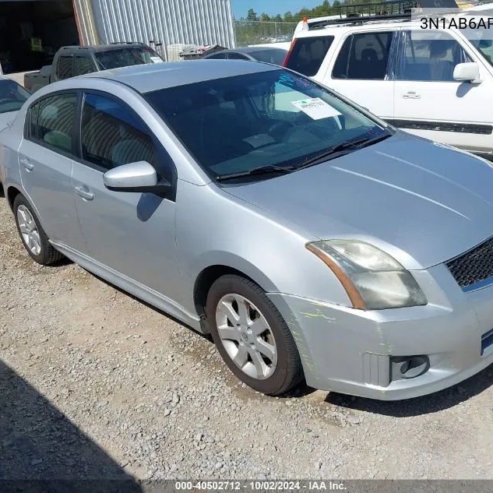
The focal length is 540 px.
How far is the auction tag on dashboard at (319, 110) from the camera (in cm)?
378.9
